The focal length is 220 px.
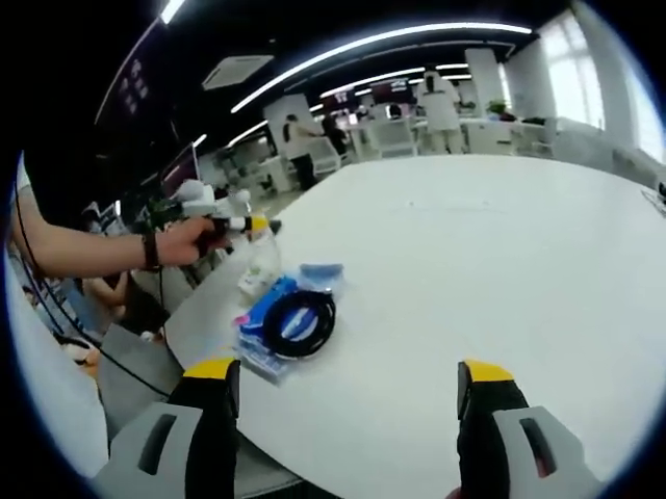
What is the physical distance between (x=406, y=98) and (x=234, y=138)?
3.874 m

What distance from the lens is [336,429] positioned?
0.185 m

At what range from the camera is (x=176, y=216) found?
1.051ft

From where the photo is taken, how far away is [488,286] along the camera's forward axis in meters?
0.273

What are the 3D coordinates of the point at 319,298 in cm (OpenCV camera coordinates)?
(-3.4, 5.9, 32.7)

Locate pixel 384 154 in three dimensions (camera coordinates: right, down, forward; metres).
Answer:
(0.507, -1.273, 2.412)

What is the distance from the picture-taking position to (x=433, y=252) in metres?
0.375

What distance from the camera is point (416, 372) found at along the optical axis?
21.6cm

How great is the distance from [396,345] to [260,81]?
16.806 ft

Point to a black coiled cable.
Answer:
(301,322)

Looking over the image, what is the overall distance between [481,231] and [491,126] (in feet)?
10.092

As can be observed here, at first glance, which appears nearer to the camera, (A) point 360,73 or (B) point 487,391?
(B) point 487,391

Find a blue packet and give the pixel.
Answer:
(264, 305)

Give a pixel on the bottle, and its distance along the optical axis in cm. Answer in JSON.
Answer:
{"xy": [260, 253], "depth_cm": 45.6}

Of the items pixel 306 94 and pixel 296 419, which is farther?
pixel 306 94

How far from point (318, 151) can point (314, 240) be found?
2743 millimetres

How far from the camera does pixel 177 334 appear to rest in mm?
395

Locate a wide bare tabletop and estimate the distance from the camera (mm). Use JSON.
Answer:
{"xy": [500, 260], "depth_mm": 302}

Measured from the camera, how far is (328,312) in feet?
1.004

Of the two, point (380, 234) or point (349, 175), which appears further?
point (349, 175)

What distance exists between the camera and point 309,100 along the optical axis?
163.09 inches
